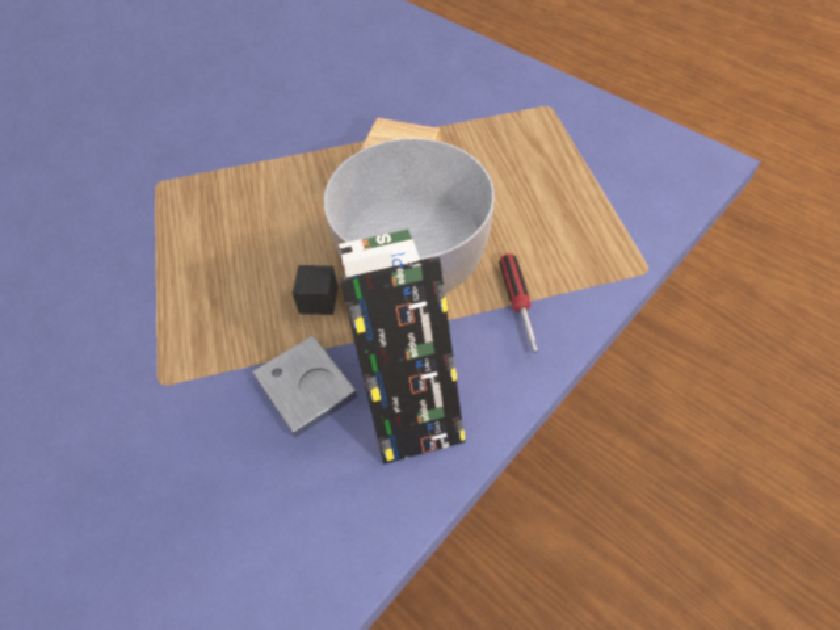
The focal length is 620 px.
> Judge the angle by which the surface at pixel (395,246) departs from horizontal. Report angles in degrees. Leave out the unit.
0
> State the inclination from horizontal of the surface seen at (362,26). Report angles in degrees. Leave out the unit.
0
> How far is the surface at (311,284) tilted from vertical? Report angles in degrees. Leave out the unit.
90
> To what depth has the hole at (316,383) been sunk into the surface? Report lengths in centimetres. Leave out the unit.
0.3
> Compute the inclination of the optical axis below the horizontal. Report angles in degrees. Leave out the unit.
55
